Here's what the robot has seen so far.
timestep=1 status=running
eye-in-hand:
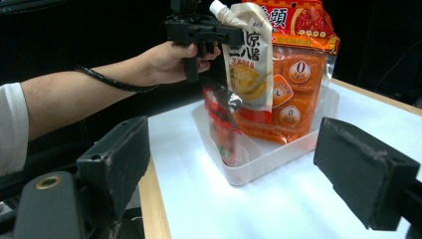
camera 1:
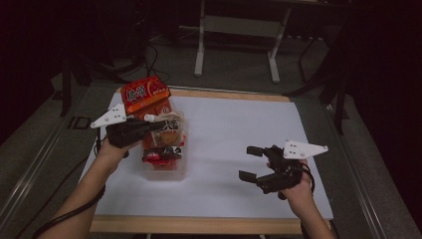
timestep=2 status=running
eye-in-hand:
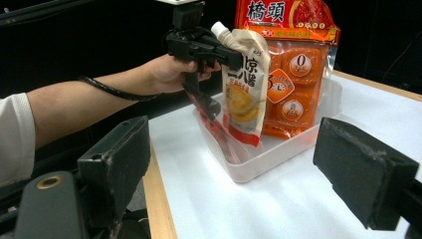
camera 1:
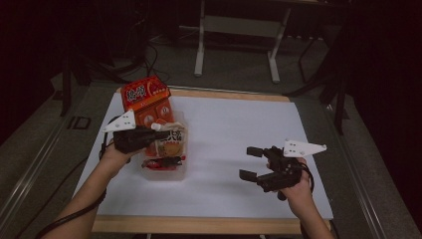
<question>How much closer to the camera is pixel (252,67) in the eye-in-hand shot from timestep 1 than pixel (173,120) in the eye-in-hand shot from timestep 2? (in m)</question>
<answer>0.274</answer>
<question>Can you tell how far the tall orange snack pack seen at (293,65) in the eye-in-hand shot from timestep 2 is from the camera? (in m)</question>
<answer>0.381</answer>
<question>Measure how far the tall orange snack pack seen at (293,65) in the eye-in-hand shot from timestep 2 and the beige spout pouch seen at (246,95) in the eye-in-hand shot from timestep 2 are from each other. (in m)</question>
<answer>0.132</answer>
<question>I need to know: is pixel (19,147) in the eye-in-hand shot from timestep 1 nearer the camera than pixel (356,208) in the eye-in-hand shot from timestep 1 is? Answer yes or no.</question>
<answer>No.</answer>
